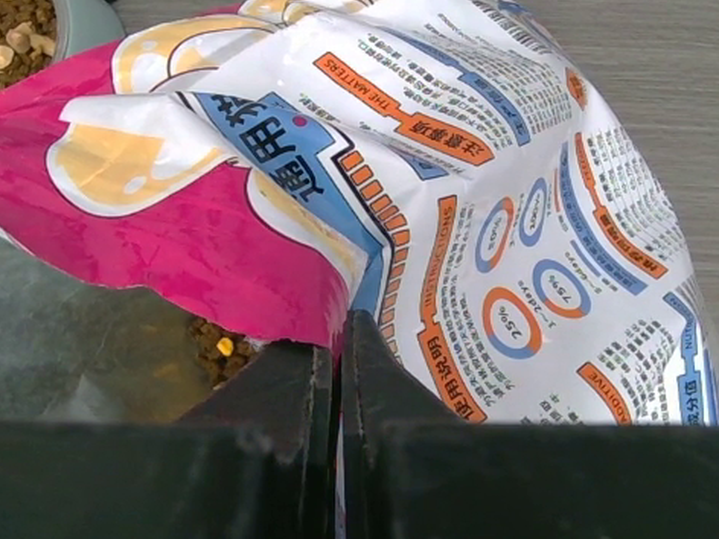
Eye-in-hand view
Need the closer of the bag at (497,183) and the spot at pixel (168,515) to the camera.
spot at pixel (168,515)
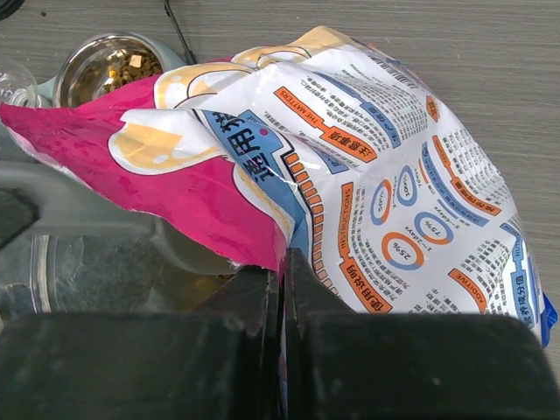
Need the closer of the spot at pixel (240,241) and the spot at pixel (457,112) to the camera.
spot at pixel (240,241)
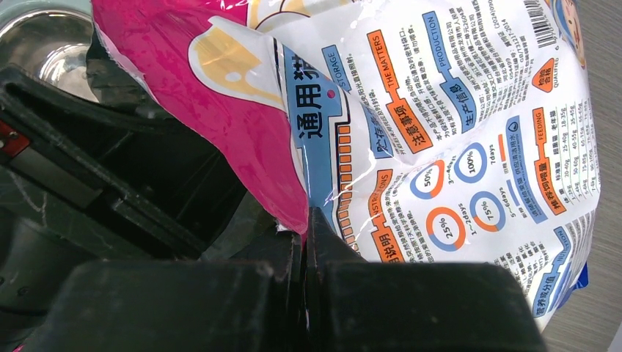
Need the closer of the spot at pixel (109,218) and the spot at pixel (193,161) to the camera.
spot at pixel (109,218)
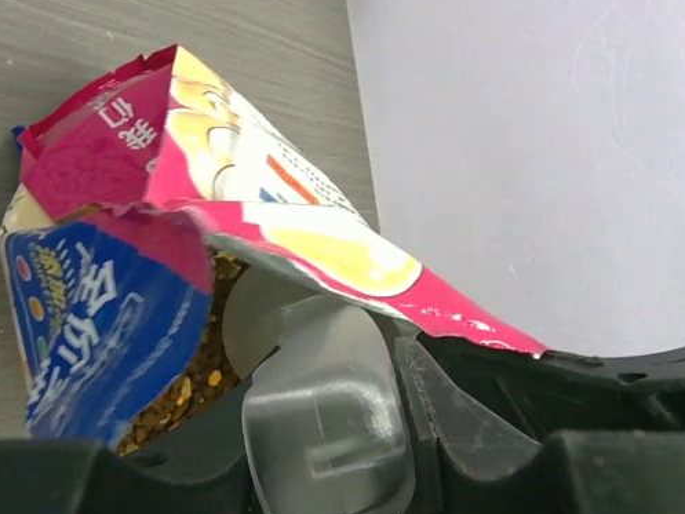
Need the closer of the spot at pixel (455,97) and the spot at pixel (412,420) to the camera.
spot at pixel (412,420)
